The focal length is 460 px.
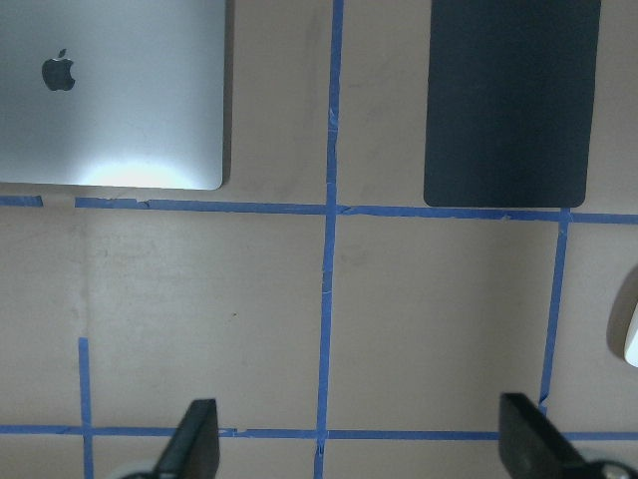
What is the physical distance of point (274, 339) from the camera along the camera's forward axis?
478mm

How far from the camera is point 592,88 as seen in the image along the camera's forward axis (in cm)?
45.2

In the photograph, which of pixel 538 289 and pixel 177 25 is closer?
pixel 177 25

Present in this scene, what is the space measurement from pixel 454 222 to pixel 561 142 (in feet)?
0.429

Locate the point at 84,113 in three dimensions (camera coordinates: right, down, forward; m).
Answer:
(-0.221, -0.118, 0.432)

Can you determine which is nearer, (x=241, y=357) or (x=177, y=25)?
(x=177, y=25)

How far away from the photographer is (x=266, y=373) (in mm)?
483

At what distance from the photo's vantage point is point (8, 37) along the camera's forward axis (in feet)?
1.380

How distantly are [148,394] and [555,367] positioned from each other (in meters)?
0.430

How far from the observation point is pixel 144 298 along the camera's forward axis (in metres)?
0.468

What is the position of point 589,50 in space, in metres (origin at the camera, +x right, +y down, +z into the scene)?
(0.260, -0.183, 0.447)

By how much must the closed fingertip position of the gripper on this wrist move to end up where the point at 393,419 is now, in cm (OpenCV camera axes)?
(6.5, 13.4, 33.4)

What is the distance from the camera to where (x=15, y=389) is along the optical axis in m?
0.476

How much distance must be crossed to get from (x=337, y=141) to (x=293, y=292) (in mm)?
158

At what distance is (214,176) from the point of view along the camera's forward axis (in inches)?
17.61

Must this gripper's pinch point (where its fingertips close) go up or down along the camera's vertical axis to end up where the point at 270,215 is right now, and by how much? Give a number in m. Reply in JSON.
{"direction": "up", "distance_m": 0.082}

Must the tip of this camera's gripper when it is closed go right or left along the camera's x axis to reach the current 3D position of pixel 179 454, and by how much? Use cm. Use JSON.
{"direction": "left", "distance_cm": 4.6}

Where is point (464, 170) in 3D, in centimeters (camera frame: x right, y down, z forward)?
(14.1, -6.9, 45.9)

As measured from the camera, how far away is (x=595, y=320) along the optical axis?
1.595ft

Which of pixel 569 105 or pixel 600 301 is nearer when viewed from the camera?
pixel 569 105

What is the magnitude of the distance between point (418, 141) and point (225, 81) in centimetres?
19.3

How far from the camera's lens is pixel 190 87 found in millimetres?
435

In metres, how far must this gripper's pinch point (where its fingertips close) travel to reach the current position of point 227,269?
0.325

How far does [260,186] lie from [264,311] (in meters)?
0.127

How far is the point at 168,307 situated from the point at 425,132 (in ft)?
1.016
